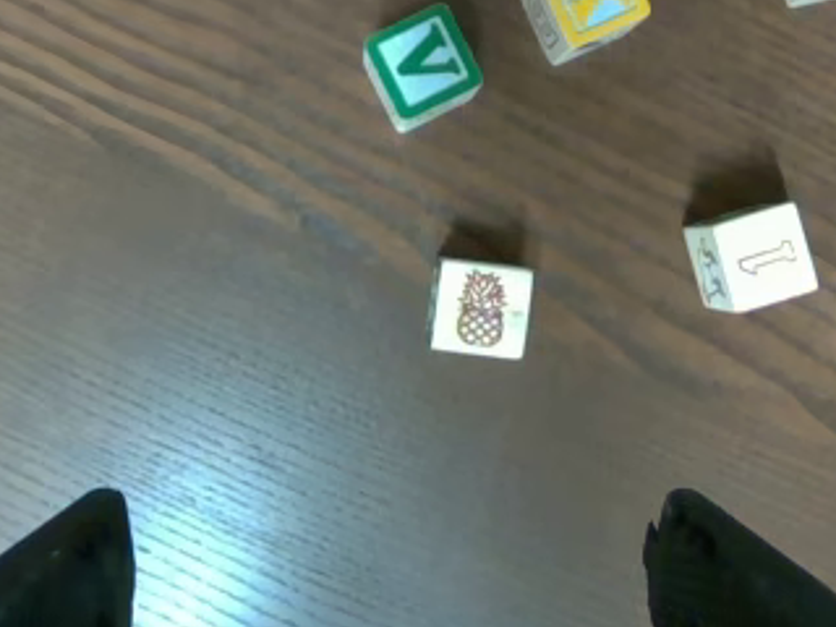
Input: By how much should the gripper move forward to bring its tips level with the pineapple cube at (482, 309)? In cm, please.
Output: 16.7
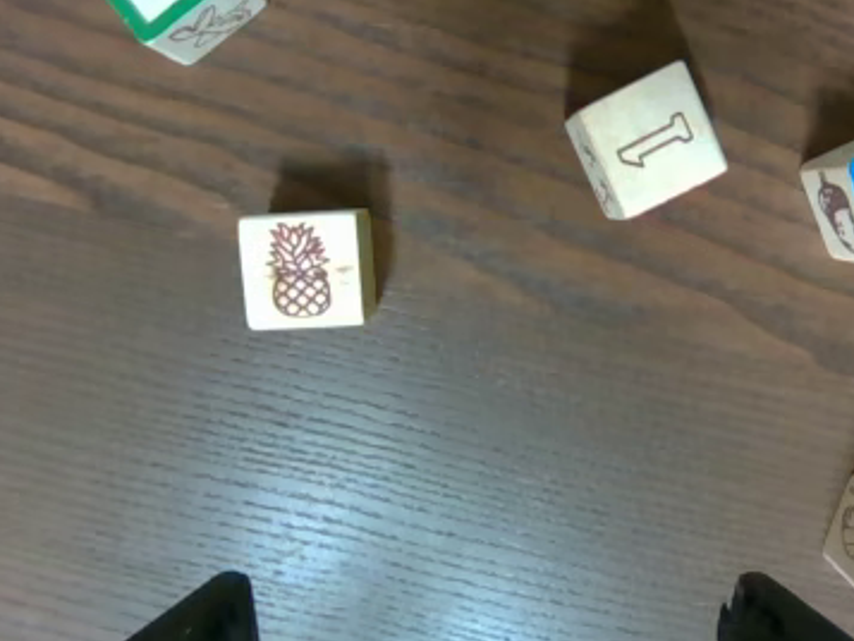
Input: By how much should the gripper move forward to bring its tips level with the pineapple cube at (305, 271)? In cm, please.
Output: 11.6
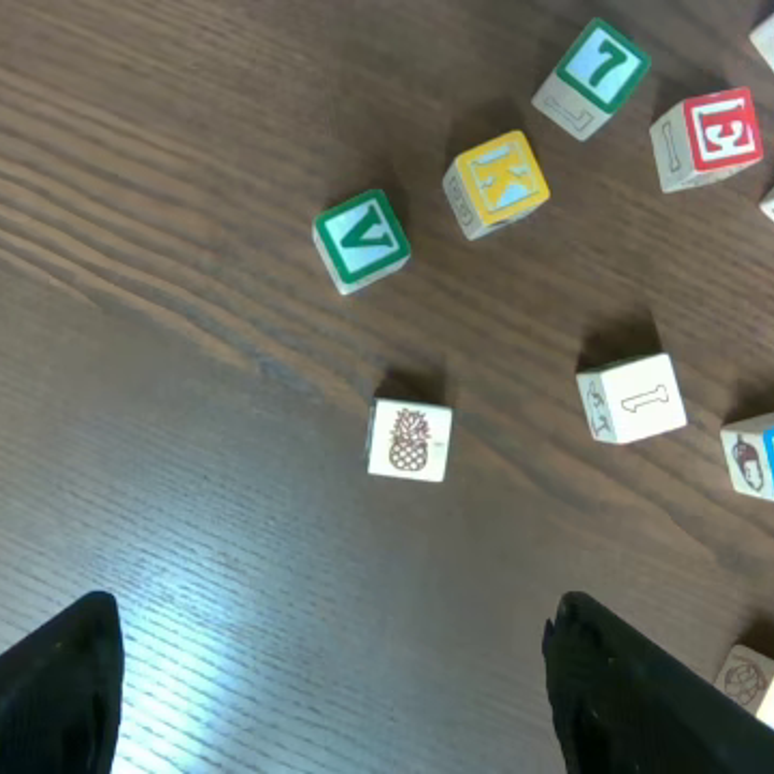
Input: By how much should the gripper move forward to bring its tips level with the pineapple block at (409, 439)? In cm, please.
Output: 16.8
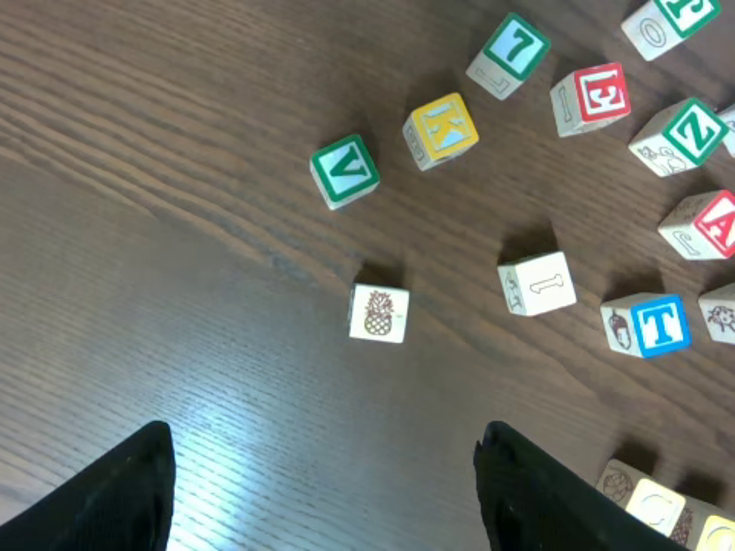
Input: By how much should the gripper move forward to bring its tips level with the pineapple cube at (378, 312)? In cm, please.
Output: 16.8
